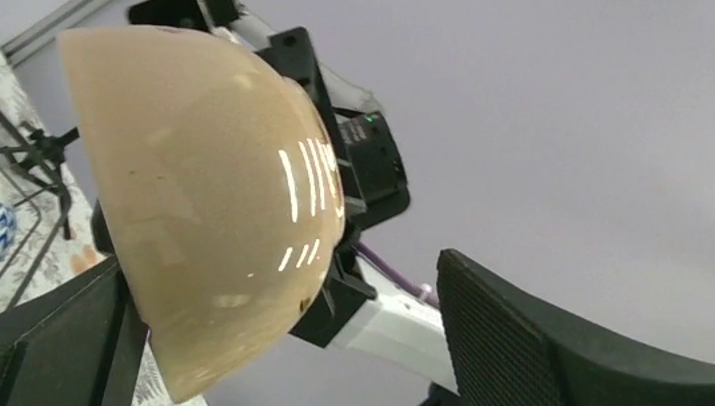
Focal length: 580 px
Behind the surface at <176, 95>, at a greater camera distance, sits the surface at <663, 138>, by 73 cm.
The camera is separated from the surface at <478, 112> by 87 cm.
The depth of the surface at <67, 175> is 80 cm.
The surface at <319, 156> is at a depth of 16 cm.
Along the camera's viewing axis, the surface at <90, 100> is 12 cm out.
